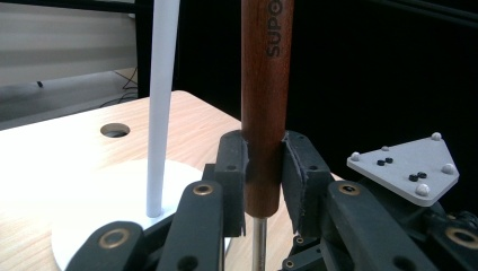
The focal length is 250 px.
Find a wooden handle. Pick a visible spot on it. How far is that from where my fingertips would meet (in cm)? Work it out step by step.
Where the fingertips would meet: at (259, 151), depth: about 11.4 cm
Wooden handle: at (266, 17), depth: about 7.9 cm
Forward = object depth - fingertip depth = 7.9 - 11.4 = -3.5 cm
Right of the fingertips: about -0.1 cm
Down from the fingertips: about -4.6 cm
Straight-line distance = sqrt(forward^2 + right^2 + down^2) = sqrt((-3.5)^2 + (-0.1)^2 + (-4.6)^2) = 5.8 cm
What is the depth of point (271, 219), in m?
0.36
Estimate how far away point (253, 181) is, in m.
0.10
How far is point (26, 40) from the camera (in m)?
1.20
